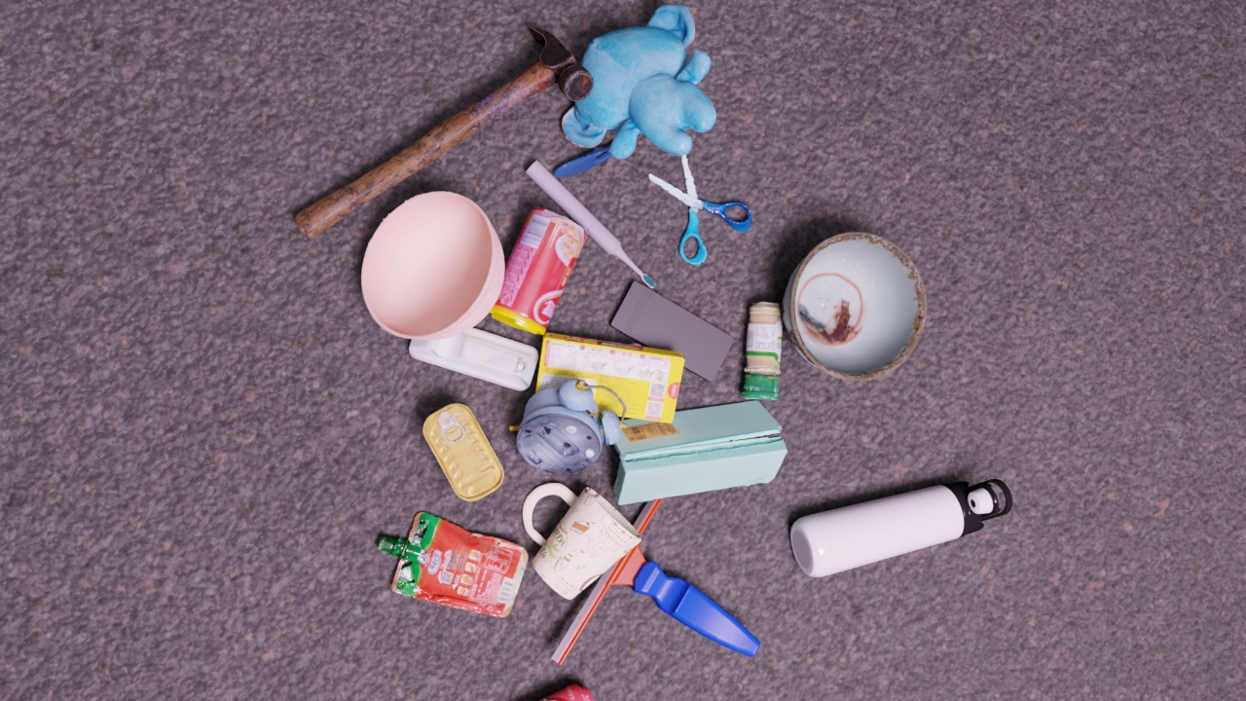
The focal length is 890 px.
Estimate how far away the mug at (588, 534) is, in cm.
95.2
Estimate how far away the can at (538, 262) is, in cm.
93.9
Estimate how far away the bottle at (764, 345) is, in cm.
100.6
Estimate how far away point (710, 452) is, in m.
0.946
